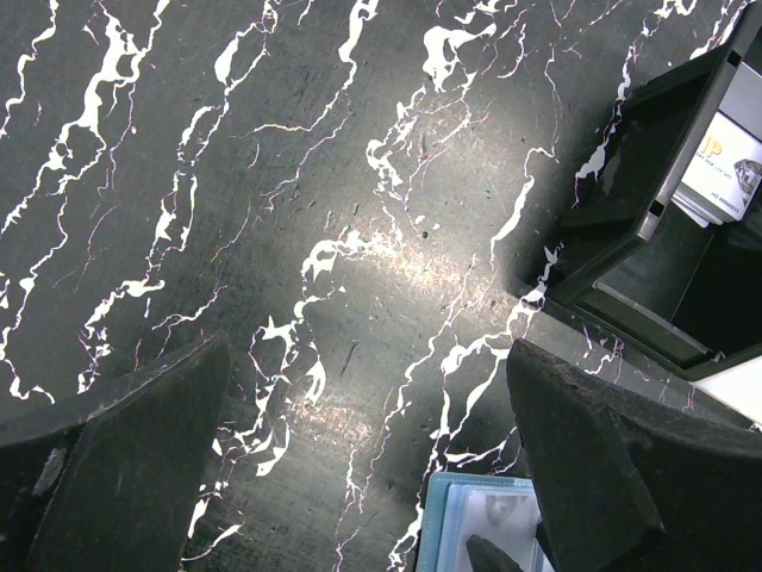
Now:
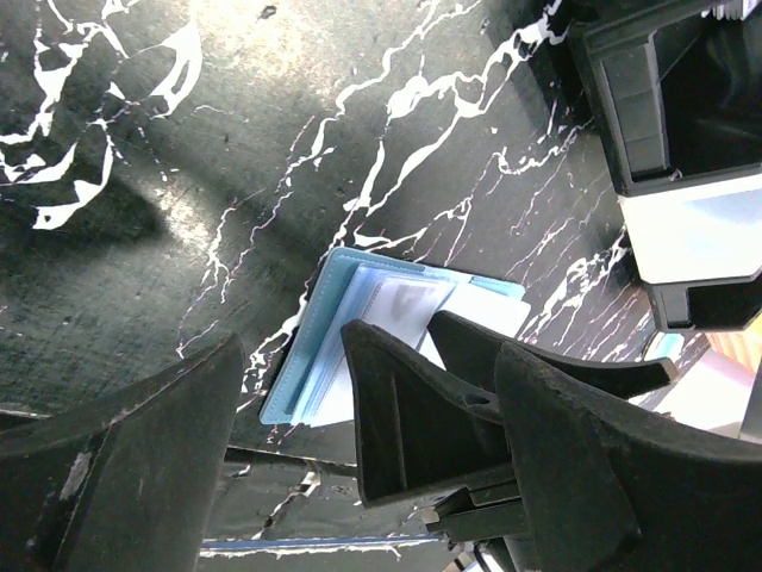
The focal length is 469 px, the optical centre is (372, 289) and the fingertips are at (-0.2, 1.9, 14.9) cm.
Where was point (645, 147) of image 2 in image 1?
[673, 343]
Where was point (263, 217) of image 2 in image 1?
[376, 452]
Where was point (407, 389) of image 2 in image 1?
out of view
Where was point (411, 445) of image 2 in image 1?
out of view
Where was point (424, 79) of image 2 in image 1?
[461, 346]
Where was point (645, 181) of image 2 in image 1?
[693, 367]
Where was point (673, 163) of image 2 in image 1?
[712, 348]
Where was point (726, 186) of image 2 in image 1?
out of view
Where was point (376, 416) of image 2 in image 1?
out of view
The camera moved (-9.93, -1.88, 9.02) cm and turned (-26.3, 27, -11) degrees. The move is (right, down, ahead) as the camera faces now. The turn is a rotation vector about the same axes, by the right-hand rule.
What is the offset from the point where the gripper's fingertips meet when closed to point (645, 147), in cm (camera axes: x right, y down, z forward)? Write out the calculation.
In image 1: (673, 343)
Lens distortion: small
Corrected for the turn = (673, 343) rotated by (26.3, -27, 11) degrees = (428, 158)
Disparity in x = 428 - 645 = -217 px
Pixels from centre = 428 - 372 = 56 px
Depth = (focal length · move right - pixels from centre · move ahead) / disparity = (469 · (-9.93) - 56 · 9.02) / (-217) = (-4657.17 - 505.12) / (-217) = -5162.29 / (-217) = 23.8 cm
Right of the camera ≈ 14.1 cm
Down from the camera ≈ -7.3 cm
Offset = (right, down, depth) - fingertips = (14.1, -7.3, 23.8) - (-0.2, 1.9, 14.9) = (14.3, -9.2, 8.9) cm
Between the fingers? no
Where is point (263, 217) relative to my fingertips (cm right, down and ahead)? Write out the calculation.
In image 1: (376, 452)
Lens distortion: small
Corrected for the turn = (376, 452) rotated by (26.3, -27, 11) degrees = (128, 208)
Disparity in x = 128 - 263 = -135 px
Pixels from centre = 128 - 372 = -244 px
Depth = (focal length · move right - pixels from centre · move ahead) / disparity = (469 · (-9.93) - (-244) · 9.02) / (-135) = (-4657.17 - (-2200.88)) / (-135) = -2456.29 / (-135) = 18.2 cm
Right of the camera = (x - centre x) · depth / focal length = (263 - 372) · 18.2 / 469 = -4.2 cm
Down from the camera = (y - centre y) · depth / focal length = (217 - 289) · 18.2 / 469 = -2.8 cm
Offset = (right, down, depth) - fingertips = (-4.2, -2.8, 18.2) - (-0.2, 1.9, 14.9) = (-4.0, -4.7, 3.3) cm
Between the fingers? no
